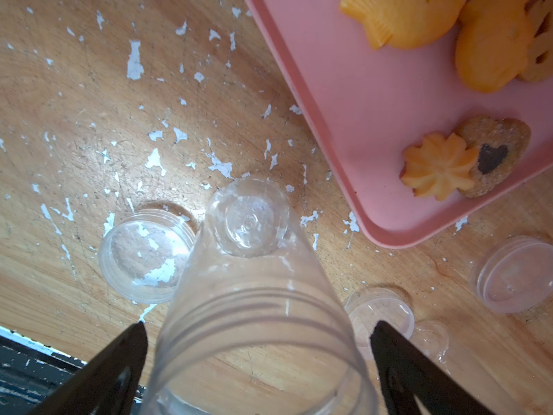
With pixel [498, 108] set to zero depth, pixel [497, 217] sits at 3 cm.
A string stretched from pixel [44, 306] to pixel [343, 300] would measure 25 cm.
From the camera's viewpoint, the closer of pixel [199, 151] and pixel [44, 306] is pixel [199, 151].
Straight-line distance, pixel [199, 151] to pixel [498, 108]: 20 cm.
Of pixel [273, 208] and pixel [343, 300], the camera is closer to pixel [273, 208].
